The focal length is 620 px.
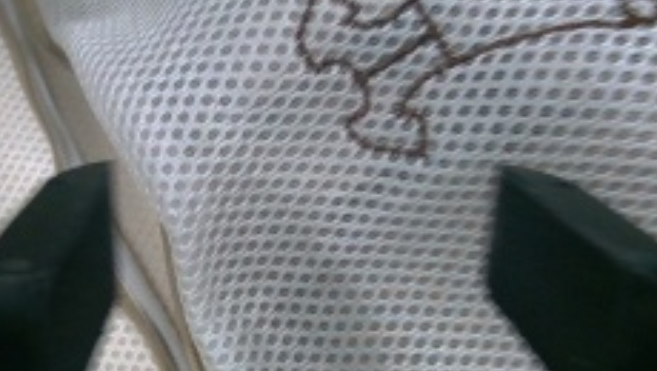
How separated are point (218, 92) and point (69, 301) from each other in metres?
0.091

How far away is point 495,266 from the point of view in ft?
0.361

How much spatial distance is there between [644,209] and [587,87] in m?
0.029

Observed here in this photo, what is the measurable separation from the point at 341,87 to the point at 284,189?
0.029 metres

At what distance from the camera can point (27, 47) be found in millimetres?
222

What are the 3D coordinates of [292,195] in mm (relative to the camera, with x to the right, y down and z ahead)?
(-9, 2, 151)

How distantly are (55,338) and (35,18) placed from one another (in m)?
0.193

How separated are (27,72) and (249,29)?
0.112 metres

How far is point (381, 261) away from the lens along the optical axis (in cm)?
15.6

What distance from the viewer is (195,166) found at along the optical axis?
14.8 centimetres

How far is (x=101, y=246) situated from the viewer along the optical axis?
0.272ft

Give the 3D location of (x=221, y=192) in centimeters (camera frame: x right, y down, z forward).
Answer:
(-2.6, 0.2, 14.8)

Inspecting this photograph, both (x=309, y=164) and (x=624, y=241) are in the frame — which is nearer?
(x=624, y=241)

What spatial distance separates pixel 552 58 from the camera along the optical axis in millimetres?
151

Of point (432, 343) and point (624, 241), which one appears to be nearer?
point (624, 241)

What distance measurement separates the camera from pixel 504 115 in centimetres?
14.4

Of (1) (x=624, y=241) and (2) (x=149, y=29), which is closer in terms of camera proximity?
(1) (x=624, y=241)

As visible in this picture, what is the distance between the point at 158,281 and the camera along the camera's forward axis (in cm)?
19.5

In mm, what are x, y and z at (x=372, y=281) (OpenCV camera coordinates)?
(10, 23, 156)

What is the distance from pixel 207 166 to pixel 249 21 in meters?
0.041

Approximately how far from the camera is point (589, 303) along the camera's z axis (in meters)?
0.085
